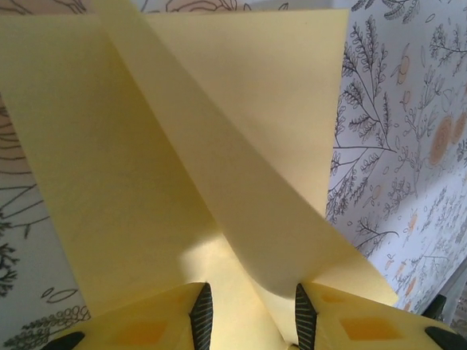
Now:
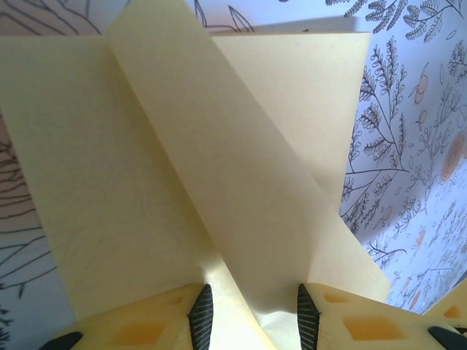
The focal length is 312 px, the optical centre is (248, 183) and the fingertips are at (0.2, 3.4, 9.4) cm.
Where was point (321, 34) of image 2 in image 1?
[301, 9]
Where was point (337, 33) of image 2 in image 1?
[316, 10]
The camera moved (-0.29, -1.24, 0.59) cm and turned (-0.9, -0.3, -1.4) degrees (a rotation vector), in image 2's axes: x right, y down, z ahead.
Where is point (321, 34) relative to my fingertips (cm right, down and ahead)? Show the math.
Match in image 1: (301, 9)
Lens distortion: small
Without the rotation = (301, 9) rotated by (0.9, 0.3, 1.4) degrees = (308, 4)
Parallax in y = 4 − 34 = -30 px
Pixels from centre = 4 − 183 = -179 px
Depth = (focal length × move down − pixels from centre × move ahead) / parallax = (312 × (-1.24) − (-179) × 0.59) / (-30) = (-386.88 − (-105.61)) / (-30) = -281.27 / (-30) = 9.4 cm
Right of the camera = (x − centre x) × depth / focal length = (321 − 248) × 9.4 / 312 = 2.2 cm
Down from the camera = (y − centre y) × depth / focal length = (34 − 183) × 9.4 / 312 = -4.5 cm
From the fingertips = (right, down, depth) − fingertips = (2.2, -4.5, 9.4) − (0.2, 3.4, 9.4) = (2.0, -7.9, 0.0) cm
Between the fingers? no
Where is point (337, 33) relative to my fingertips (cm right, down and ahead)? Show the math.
Match in image 1: (316, 10)
Lens distortion: small
Without the rotation = (316, 10) rotated by (0.9, 0.3, 1.4) degrees = (323, 5)
Parallax in y = 5 − 33 = -28 px
Pixels from centre = 5 − 183 = -178 px
Depth = (focal length × move down − pixels from centre × move ahead) / parallax = (312 × (-1.24) − (-178) × 0.59) / (-28) = (-386.88 − (-105.02)) / (-28) = -281.86 / (-28) = 10.1 cm
Right of the camera = (x − centre x) × depth / focal length = (337 − 248) × 10.1 / 312 = 2.9 cm
Down from the camera = (y − centre y) × depth / focal length = (33 − 183) × 10.1 / 312 = -4.9 cm
From the fingertips = (right, down, depth) − fingertips = (2.9, -4.9, 10.1) − (0.2, 3.4, 9.4) = (2.7, -8.3, 0.7) cm
Between the fingers? no
